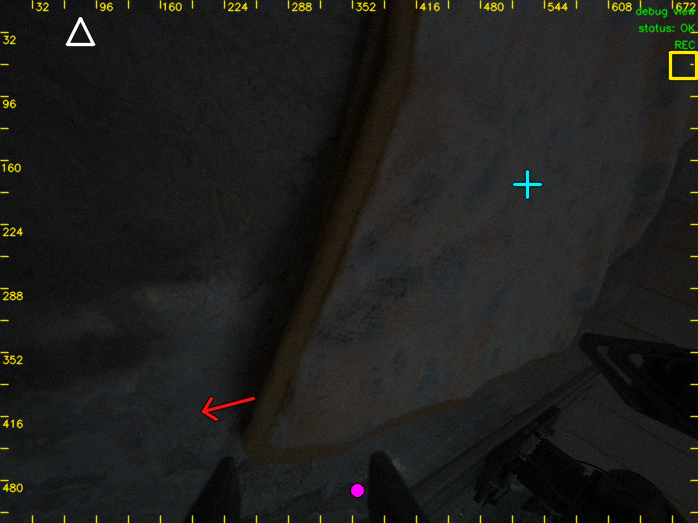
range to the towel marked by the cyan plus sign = 183 mm
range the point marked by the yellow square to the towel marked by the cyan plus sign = 131 mm
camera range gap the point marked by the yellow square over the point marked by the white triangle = 165 mm
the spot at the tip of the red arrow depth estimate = 123 mm
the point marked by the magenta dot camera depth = 234 mm
